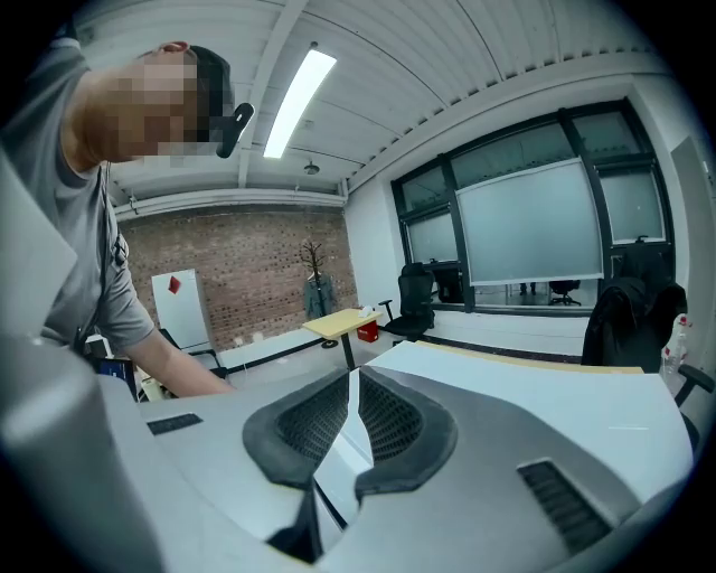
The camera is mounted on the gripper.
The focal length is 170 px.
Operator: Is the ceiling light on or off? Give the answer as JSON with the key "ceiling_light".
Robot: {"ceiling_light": "on"}
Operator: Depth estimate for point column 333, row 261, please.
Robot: approximately 330 cm
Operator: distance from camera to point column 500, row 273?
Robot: approximately 175 cm
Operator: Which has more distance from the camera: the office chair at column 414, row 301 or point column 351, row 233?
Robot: point column 351, row 233
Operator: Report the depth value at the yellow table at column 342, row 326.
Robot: approximately 148 cm
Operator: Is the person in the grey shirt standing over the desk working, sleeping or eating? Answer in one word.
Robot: Working
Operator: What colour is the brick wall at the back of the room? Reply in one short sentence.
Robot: The brick wall is brown.
